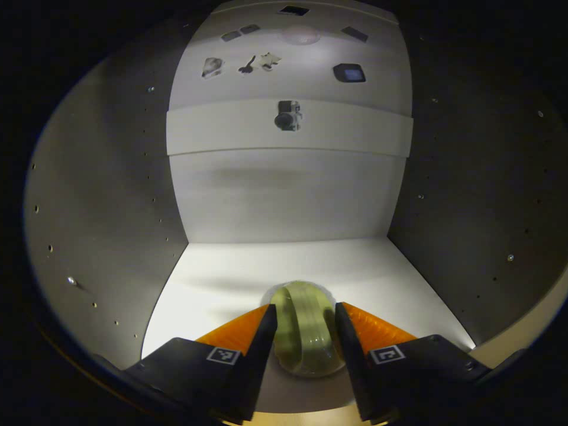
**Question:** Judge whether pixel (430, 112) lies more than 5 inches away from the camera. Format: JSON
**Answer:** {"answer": true}

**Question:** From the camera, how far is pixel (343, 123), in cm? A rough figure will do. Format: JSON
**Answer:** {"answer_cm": 22}

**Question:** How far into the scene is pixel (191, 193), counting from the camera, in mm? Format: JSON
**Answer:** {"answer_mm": 261}

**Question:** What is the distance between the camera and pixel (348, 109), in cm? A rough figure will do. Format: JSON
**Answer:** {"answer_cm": 21}

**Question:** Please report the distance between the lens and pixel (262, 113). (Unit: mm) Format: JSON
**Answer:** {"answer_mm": 213}

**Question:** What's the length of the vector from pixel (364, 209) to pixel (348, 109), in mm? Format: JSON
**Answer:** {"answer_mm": 179}

